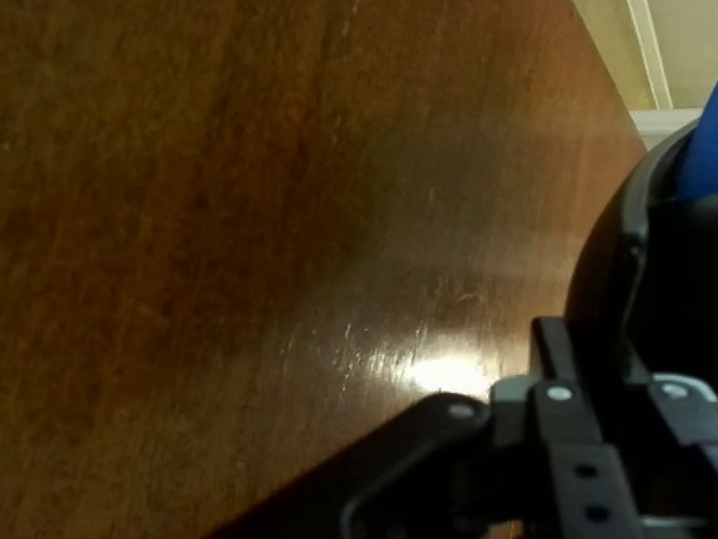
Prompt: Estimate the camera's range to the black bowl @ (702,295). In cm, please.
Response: 15 centimetres.

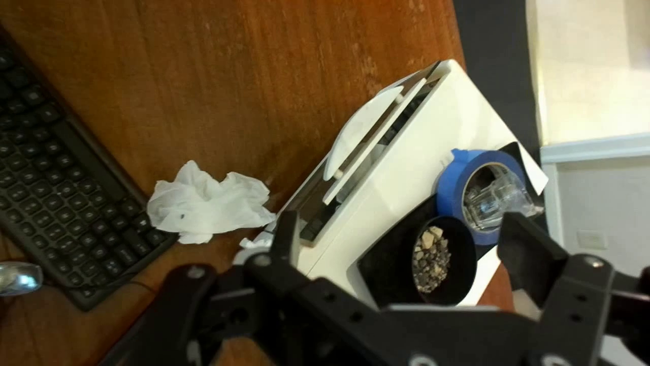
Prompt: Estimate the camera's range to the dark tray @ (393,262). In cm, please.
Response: 38 centimetres.

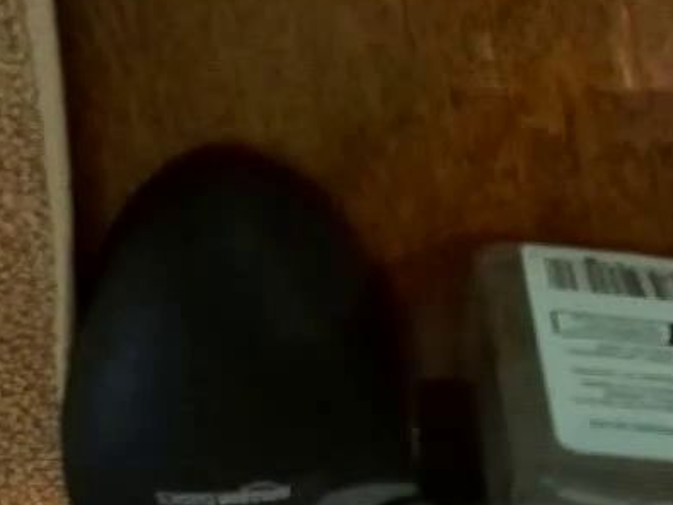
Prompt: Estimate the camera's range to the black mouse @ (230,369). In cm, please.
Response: 21 centimetres.

